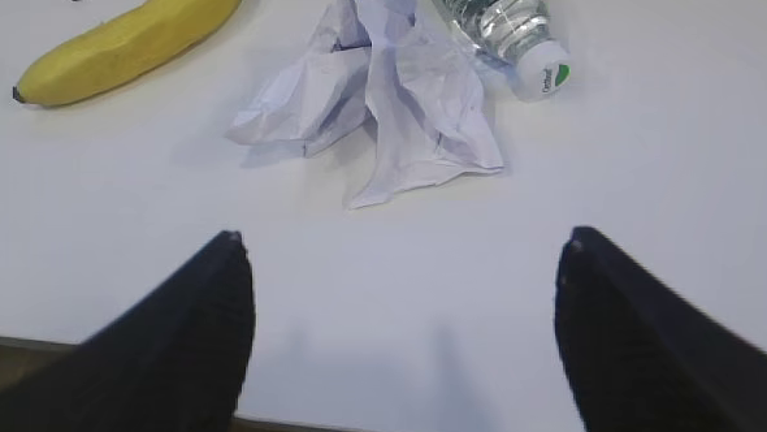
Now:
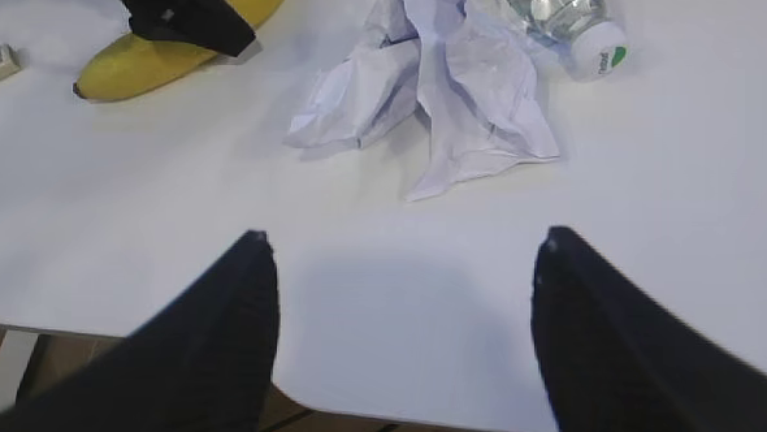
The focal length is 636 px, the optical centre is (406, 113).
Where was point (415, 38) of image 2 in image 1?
[366, 46]
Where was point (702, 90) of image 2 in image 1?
[641, 112]
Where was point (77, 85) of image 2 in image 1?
[17, 88]
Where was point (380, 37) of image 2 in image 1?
[331, 41]
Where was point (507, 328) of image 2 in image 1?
[446, 335]
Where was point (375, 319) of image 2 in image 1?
[310, 325]
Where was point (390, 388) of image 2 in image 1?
[323, 395]
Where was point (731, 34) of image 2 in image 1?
[667, 63]
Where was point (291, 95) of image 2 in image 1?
[239, 104]
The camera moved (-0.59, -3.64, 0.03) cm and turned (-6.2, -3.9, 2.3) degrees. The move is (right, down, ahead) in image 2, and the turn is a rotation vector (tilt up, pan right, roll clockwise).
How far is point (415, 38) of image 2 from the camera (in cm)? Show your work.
In image 1: (366, 46)
Lens distortion: small
With the camera's turn undone = (366, 46) rotated by (6.2, 3.9, -2.3) degrees = (405, -24)
Shift in y = -24 - 38 = -62 px
Pixels from centre = -24 - 113 = -137 px
Depth = (focal length · move down - pixels from centre · move ahead) / shift = (636 · (-3.64) - (-137) · 0.03) / (-62) = (-2315.04 - (-4.11)) / (-62) = -2310.93 / (-62) = 37.3 cm
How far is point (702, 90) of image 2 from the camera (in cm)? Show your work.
In image 1: (641, 112)
Lens distortion: small
With the camera's turn undone = (641, 112) rotated by (6.2, 3.9, -2.3) degrees = (692, 31)
Shift in y = 31 - 90 = -59 px
Pixels from centre = 31 - 113 = -82 px
Depth = (focal length · move down - pixels from centre · move ahead) / shift = (636 · (-3.64) - (-82) · 0.03) / (-59) = (-2315.04 - (-2.46)) / (-59) = -2312.58 / (-59) = 39.2 cm
